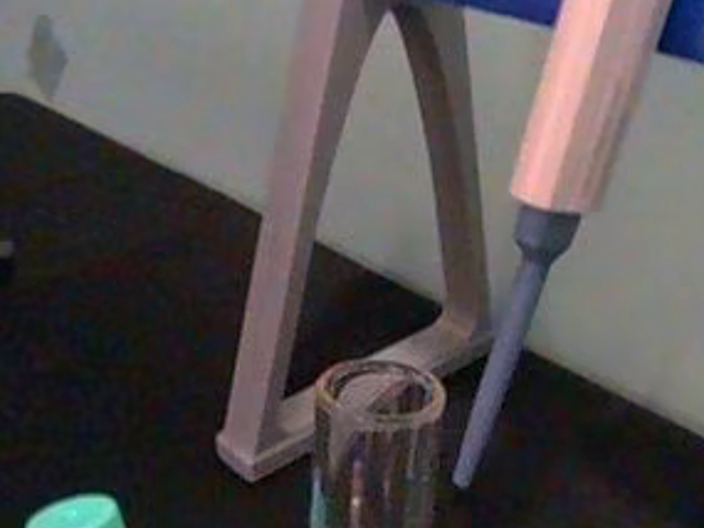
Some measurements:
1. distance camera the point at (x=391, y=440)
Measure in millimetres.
122 mm, roughly.
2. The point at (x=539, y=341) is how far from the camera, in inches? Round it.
It's roughly 20 in from the lens.
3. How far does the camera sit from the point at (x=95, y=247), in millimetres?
Its depth is about 608 mm.
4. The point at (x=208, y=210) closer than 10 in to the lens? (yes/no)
No.
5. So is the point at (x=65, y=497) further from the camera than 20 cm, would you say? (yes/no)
Yes.
